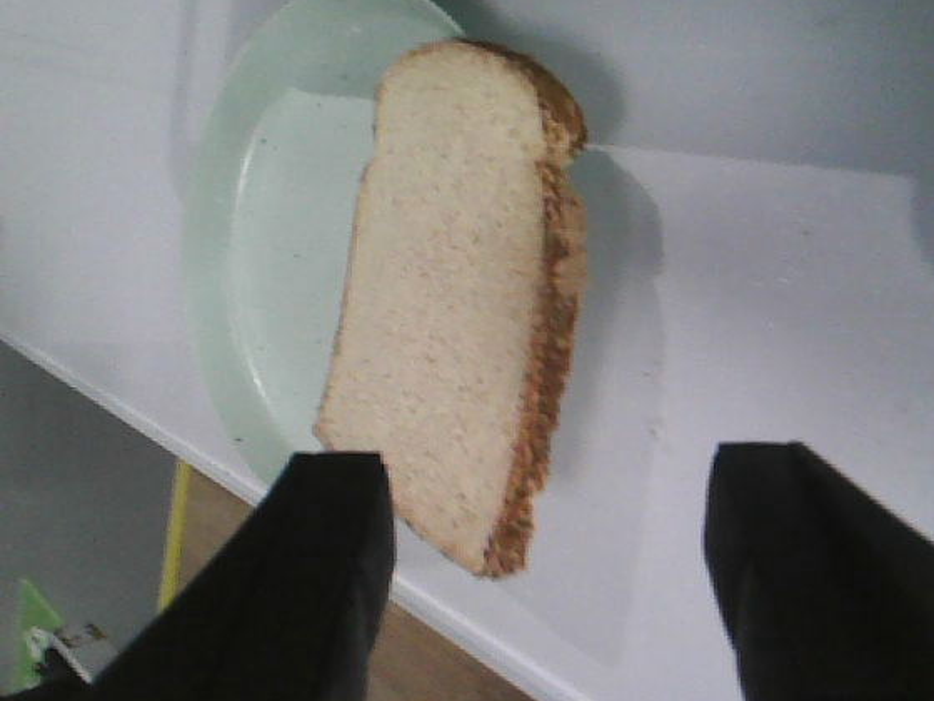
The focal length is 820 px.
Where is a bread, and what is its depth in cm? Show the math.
Position in the image: (459, 304)
Edges: (418, 532), (506, 48)
Size in the image = √((506 - 418)² + (532 - 48)²) = 492 px
Real size ≈ 13.6 cm
Distance = focal length · real size / size in the image = 820 · 13.6 / 492 = 22.7 cm
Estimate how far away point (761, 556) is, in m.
0.09
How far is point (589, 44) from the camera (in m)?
0.25
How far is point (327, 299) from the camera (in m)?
0.32
